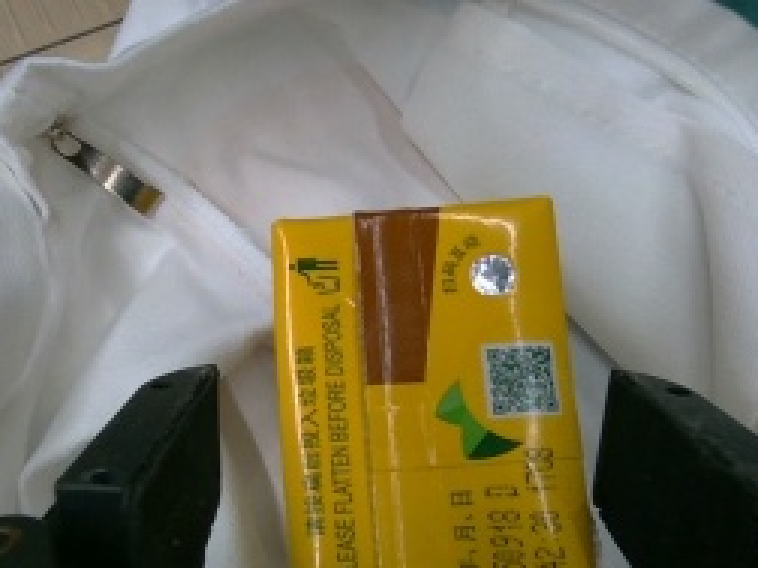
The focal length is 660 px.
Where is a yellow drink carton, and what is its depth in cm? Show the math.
Location: (437, 452)
Edge pixels: (282, 460), (579, 435)
Apparent span = √((579 - 282)² + (460 - 435)²) = 298 px
Actual span ≈ 3.9 cm
Depth = focal length · actual span / apparent span = 660 · 3.9 / 298 = 8.6 cm
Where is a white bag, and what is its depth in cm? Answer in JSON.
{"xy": [687, 226], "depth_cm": 17.4}
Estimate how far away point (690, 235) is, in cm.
17.4
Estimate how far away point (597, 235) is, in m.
0.18
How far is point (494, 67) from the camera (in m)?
0.17
